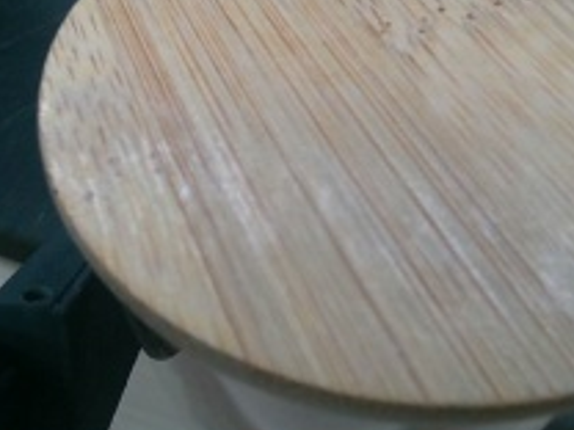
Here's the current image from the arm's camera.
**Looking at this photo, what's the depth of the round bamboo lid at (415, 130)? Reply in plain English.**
In camera coordinates, the round bamboo lid at (415, 130) has a depth of 5.5 cm.

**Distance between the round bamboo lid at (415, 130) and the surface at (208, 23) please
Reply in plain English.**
Between the round bamboo lid at (415, 130) and the surface at (208, 23), the distance is 2.6 cm.

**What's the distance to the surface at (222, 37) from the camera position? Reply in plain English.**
The surface at (222, 37) is at a depth of 6.3 cm.

